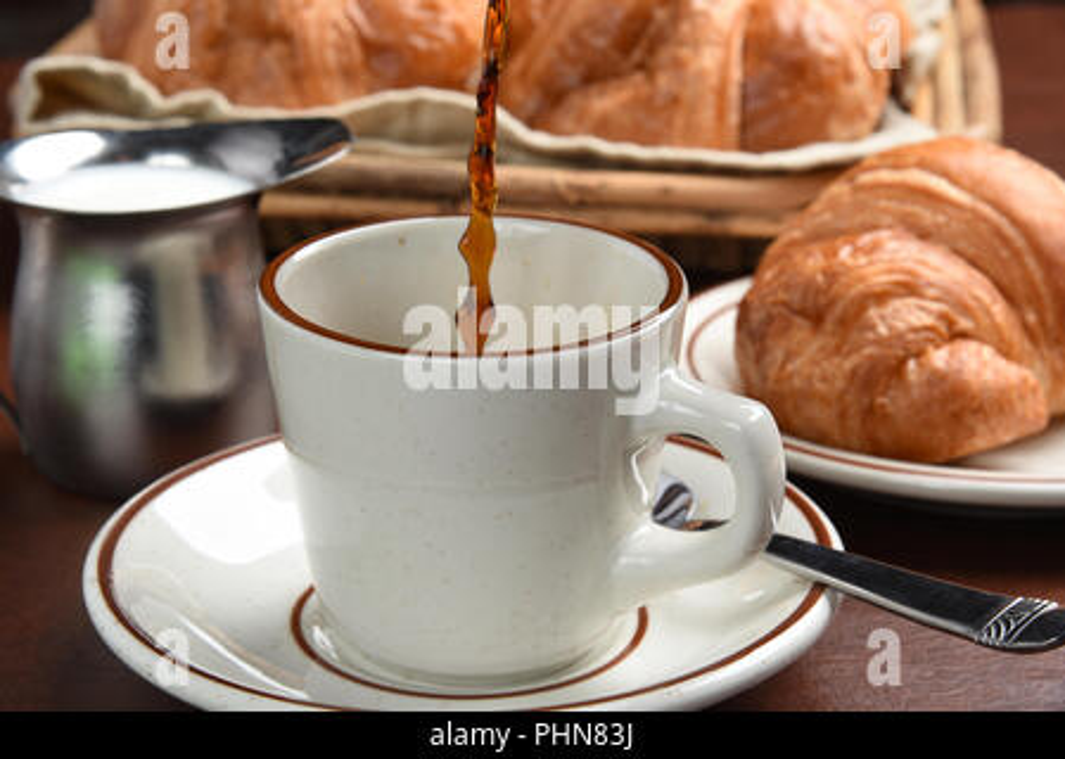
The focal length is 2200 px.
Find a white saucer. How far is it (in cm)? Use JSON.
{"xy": [276, 646], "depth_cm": 43.6}
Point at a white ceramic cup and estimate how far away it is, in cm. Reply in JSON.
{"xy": [494, 461], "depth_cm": 40.4}
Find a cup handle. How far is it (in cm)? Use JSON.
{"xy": [753, 492], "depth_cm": 41.7}
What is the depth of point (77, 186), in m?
0.533
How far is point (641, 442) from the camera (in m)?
0.420
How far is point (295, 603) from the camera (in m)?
0.455
